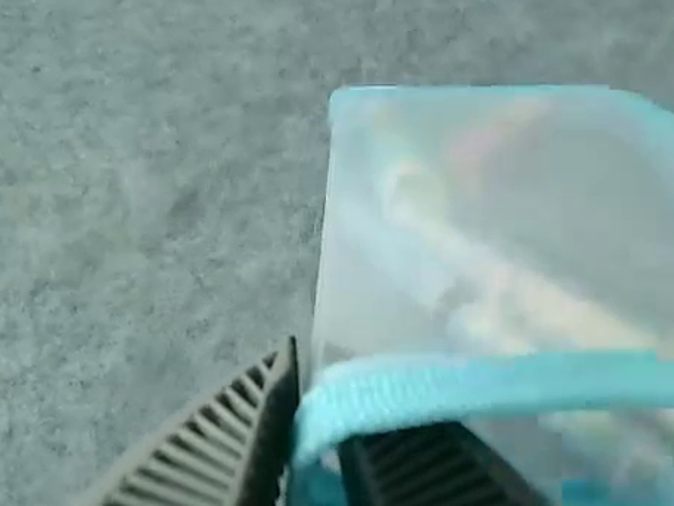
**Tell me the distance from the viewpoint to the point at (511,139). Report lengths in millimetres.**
approximately 264 mm

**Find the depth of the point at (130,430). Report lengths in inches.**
approximately 9.5 in

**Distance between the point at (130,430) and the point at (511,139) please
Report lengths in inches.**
approximately 7.1 in

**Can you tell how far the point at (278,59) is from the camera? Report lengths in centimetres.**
approximately 31.9 cm

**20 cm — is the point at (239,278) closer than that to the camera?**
no

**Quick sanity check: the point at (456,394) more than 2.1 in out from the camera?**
yes

